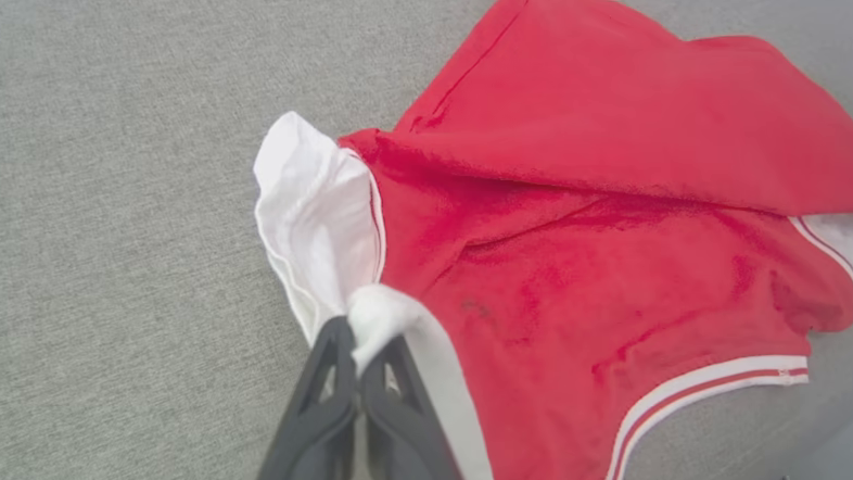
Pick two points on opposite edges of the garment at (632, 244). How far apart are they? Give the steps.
Actual span ≈ 25.5 cm
Edge pixels: (482, 18), (730, 390)
Span in pixels = √((730 − 482)² + (390 − 18)²) = 447 px
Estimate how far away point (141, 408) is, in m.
0.20
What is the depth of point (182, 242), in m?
0.23
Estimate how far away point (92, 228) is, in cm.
23.1
